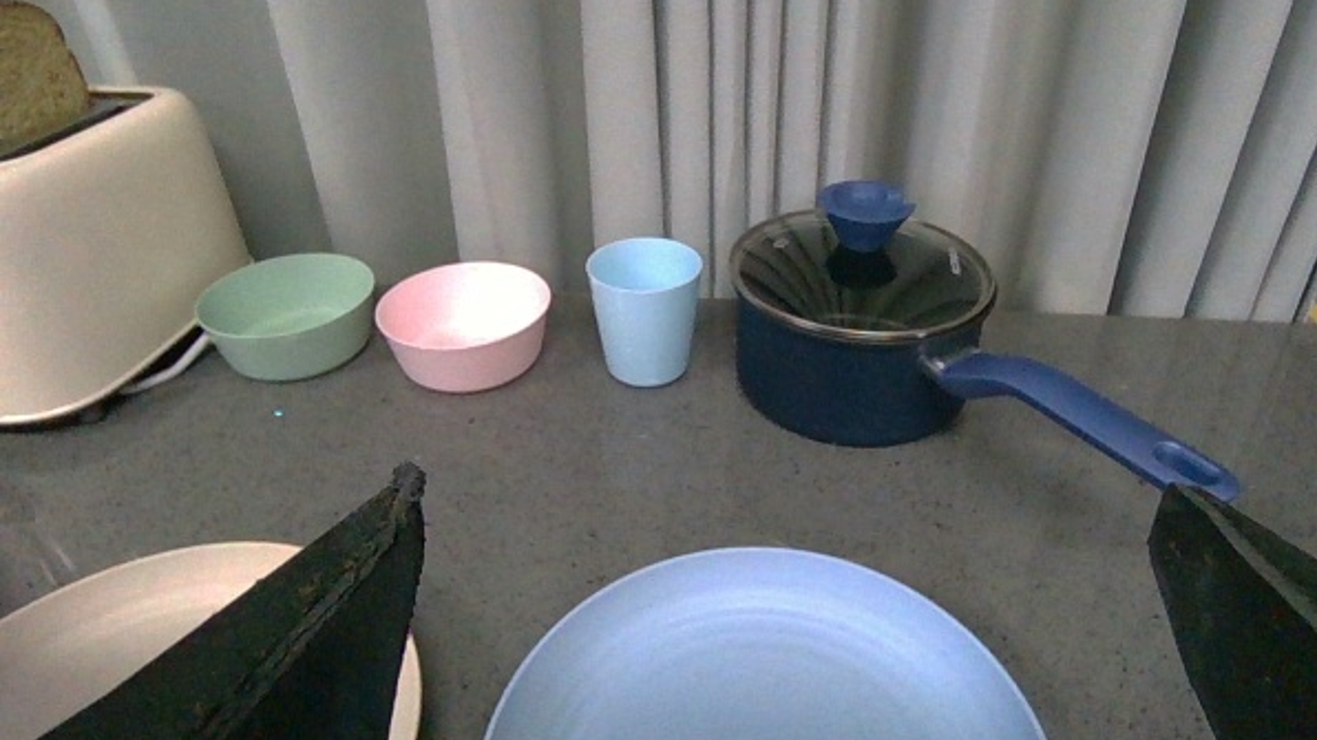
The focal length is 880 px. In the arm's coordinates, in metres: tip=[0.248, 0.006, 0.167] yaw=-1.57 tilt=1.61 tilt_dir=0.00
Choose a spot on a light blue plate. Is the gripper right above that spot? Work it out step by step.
Light blue plate: at (763, 701)
Spot straight below the gripper: below the picture
Error right in the picture ≈ 0.009 m
Error up in the picture ≈ 0.181 m
Picture right, in the arm's axes = (cos(yaw), sin(yaw)) = (cos(-1.57), sin(-1.57)) = (0.001, -1.000)
Picture up, in the arm's axes = (-sin(yaw), cos(yaw)) = (1.000, 0.001)
Move = error right × picture right + error up × picture up = 0.009 × (0.001, -1.000) + 0.181 × (1.000, 0.001) = (0.181, -0.009) m
Goal = tip + move = (0.248, 0.006) + (0.181, -0.009) = (0.429, -0.003) m
Length of the move = √(0.181² + (-0.009)²) = 0.181 m
Lined up (within 0.02 m)? 0.181 ≥ 0.02, so no
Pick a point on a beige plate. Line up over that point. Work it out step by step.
Beige plate: at (133, 635)
Spot straight below the gripper: below the picture
Error right in the picture ≈ -0.277 m
Error up in the picture ≈ 0.205 m
Picture right, in the arm's axes = (cos(yaw), sin(yaw)) = (cos(-1.57), sin(-1.57)) = (0.001, -1.000)
Picture up, in the arm's axes = (-sin(yaw), cos(yaw)) = (1.000, 0.001)
Move = error right × picture right + error up × picture up = -0.277 × (0.001, -1.000) + 0.205 × (1.000, 0.001) = (0.205, 0.277) m
Goal = tip + move = (0.248, 0.006) + (0.205, 0.277) = (0.453, 0.283) m
Length of the move = √(0.205² + 0.277²) = 0.345 m
Lined up already (within 0.02 m)? 0.345 ≥ 0.02, so no
